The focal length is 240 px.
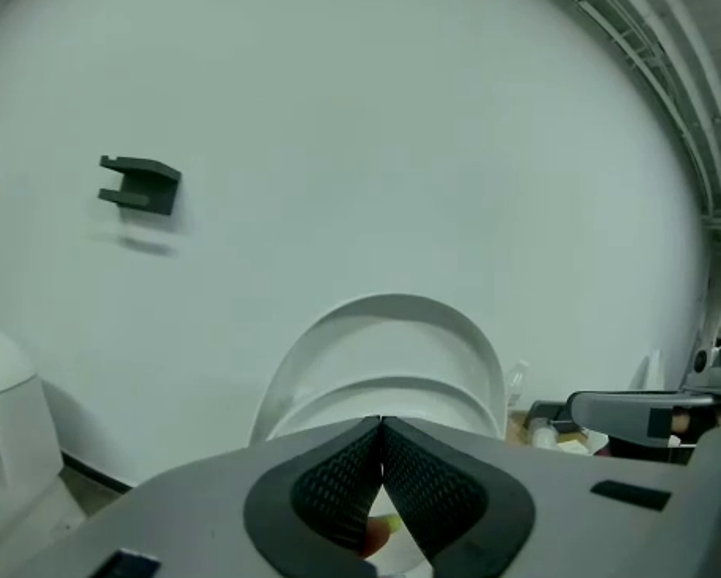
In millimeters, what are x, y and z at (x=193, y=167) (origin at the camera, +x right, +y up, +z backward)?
(-365, 266, -437)

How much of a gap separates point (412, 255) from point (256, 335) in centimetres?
38.8

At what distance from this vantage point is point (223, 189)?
0.45m

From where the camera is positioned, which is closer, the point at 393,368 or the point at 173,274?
the point at 393,368

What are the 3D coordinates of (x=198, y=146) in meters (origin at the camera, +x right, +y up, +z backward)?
(-0.358, 0.312, -0.431)

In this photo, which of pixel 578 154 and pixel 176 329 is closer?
pixel 176 329

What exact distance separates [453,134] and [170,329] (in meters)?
0.81

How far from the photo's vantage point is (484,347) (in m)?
0.30

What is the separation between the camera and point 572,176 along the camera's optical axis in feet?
1.79

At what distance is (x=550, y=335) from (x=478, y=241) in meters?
0.41

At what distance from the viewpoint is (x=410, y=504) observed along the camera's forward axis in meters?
0.07

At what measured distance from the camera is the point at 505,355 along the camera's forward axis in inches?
22.98

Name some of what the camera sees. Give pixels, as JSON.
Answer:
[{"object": "upright seat", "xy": [384, 402]}]

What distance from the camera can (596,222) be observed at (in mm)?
581

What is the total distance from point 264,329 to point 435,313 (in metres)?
0.37

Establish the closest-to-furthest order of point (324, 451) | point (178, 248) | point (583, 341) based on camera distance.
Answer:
point (324, 451) → point (178, 248) → point (583, 341)

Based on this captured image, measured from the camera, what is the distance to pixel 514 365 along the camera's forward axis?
1.689ft

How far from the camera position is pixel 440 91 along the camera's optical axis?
47.4 centimetres
